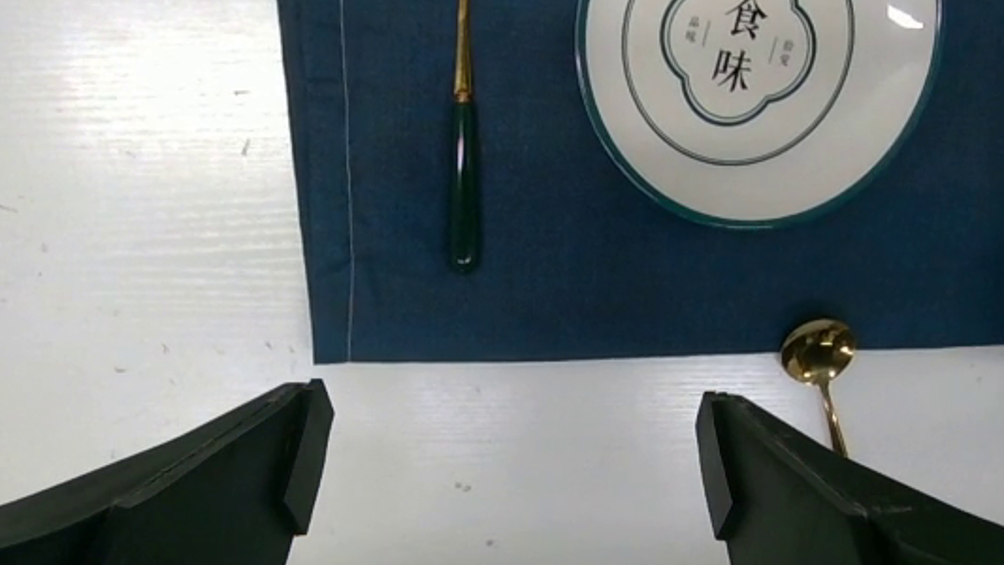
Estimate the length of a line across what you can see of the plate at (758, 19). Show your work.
Real size ≈ 18.0 cm
Edges: (577, 46), (937, 46)
Size in pixels = 937 − 577 = 360 px
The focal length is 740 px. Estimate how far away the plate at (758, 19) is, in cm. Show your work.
Depth = focal length × real size / size in pixels = 740 × 18.0 / 360 = 37.0 cm
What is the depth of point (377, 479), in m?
0.412
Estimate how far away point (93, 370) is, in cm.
37.5
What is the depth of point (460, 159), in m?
0.358
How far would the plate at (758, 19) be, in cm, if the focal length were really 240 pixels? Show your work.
Depth = focal length × real size / size in pixels = 240 × 18.0 / 360 = 12.0 cm
